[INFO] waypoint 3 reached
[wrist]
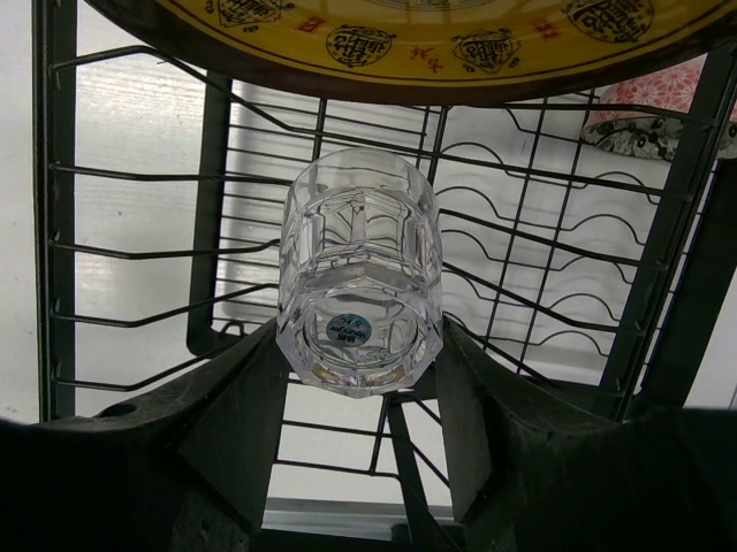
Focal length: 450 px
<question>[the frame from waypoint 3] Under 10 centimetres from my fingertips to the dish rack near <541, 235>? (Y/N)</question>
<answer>N.</answer>
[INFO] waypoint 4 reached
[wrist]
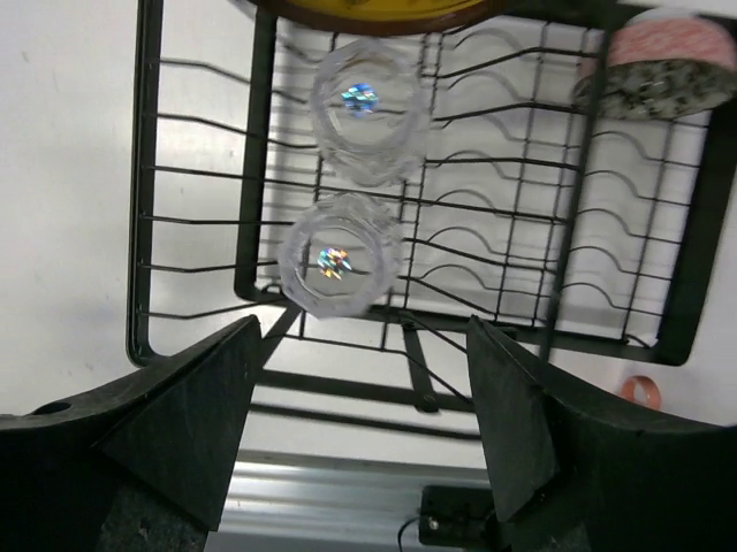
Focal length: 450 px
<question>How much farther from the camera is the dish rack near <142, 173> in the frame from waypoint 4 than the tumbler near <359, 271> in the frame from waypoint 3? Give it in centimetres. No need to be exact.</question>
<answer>9</answer>
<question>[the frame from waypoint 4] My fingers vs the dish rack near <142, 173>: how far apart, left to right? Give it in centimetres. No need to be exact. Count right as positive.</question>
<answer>-10</answer>
